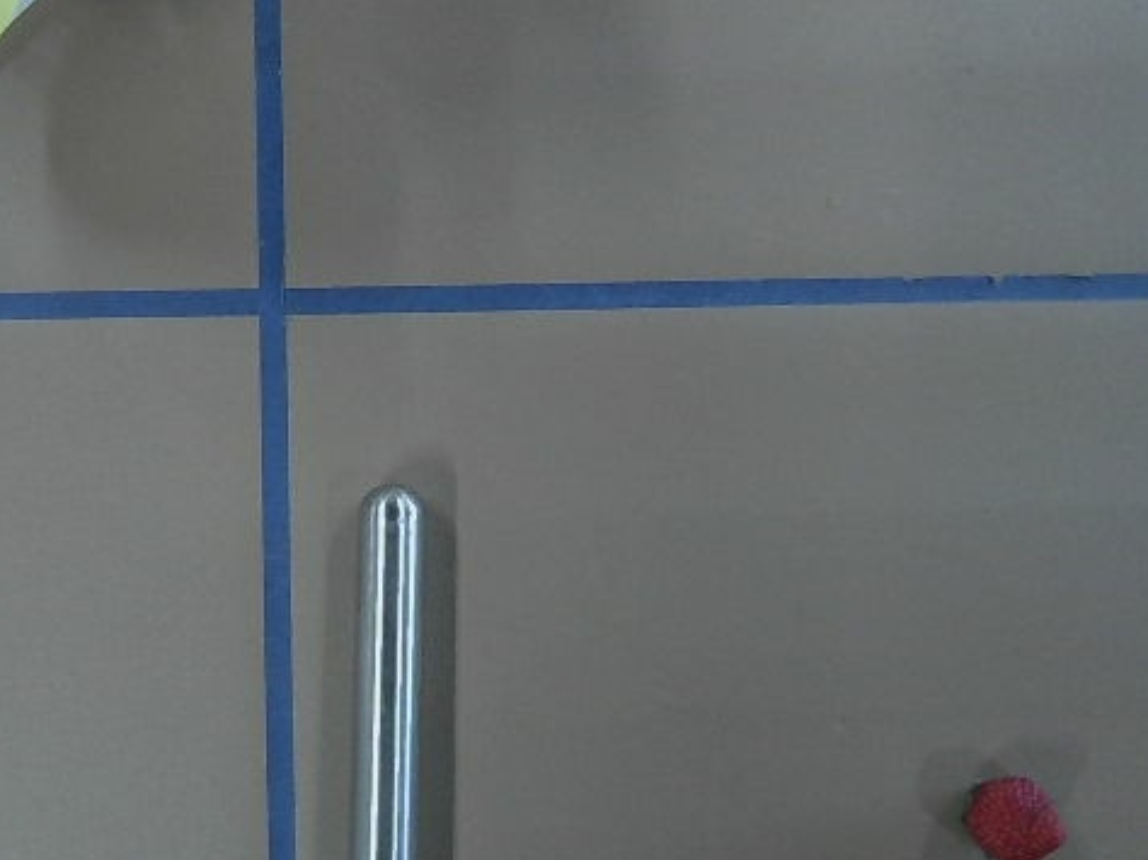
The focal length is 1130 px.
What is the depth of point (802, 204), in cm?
41.4
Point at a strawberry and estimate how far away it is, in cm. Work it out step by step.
Location: (1013, 820)
Opposite edges: (974, 840), (1052, 801)
Apparent size = sqrt((1052 - 974)^2 + (840 - 801)^2) = 87 px
Real size ≈ 3.0 cm
Distance from the camera = focal length * real size / apparent size = 1130 * 3.0 / 87 = 39.0 cm
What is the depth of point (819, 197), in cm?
41.4
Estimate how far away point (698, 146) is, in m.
0.41
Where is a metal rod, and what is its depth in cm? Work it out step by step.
Location: (393, 514)
Opposite edges: (357, 739), (417, 740)
Apparent size = sqrt((417 - 357)^2 + (740 - 739)^2) = 60 px
Real size ≈ 2.1 cm
Distance from the camera = focal length * real size / apparent size = 1130 * 2.1 / 60 = 39.5 cm
